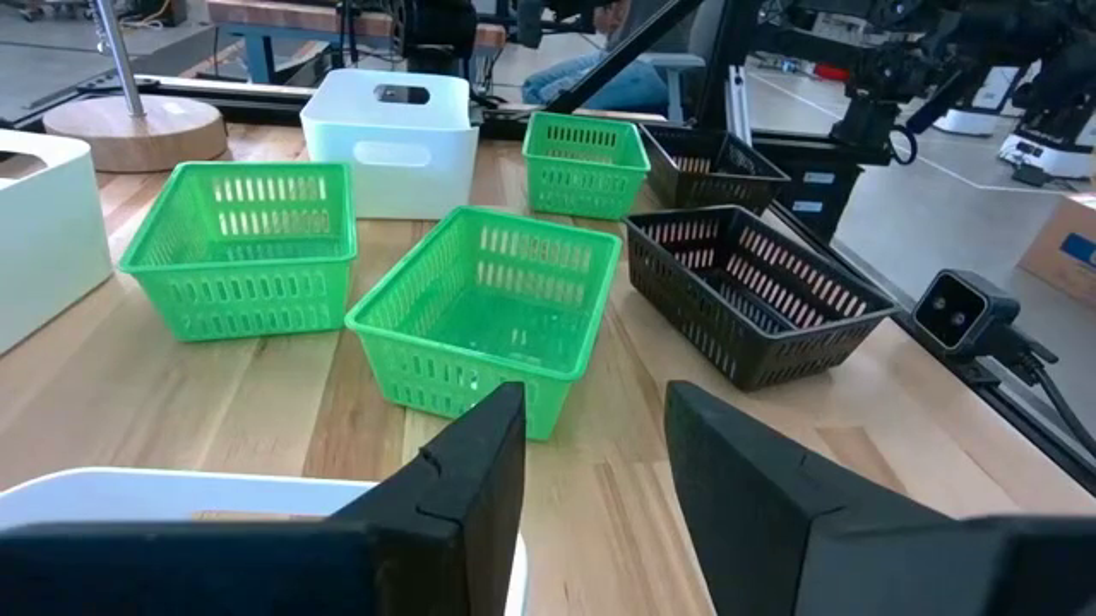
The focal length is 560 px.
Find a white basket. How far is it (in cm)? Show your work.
Pixel: (405, 142)
Endpoints: (305, 140), (475, 149)
Apparent size = √((475 − 305)² + (149 − 140)²) = 170 px
Real size ≈ 13.1 cm
Distance from the camera = focal length × real size ÷ apparent size = 560 × 13.1 ÷ 170 = 43.2 cm
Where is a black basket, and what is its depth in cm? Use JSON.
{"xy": [774, 313], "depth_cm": 41.3}
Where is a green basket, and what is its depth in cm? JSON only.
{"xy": [476, 317], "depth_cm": 36.7}
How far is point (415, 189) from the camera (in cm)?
46.3
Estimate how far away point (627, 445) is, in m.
0.289
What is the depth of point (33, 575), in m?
0.035
